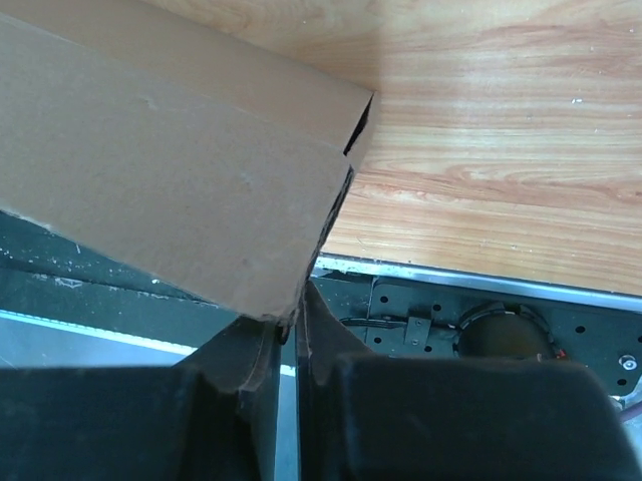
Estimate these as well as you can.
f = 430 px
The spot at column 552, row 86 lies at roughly 27.1 centimetres from the camera.
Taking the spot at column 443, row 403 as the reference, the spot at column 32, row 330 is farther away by 40.8 centimetres.
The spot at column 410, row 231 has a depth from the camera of 32.6 centimetres.
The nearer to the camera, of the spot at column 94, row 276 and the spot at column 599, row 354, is the spot at column 599, row 354.
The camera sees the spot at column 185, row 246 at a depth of 10.8 centimetres.
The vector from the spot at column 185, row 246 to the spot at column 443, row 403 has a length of 8.8 centimetres.
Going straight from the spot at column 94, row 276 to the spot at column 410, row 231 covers 29.3 centimetres.
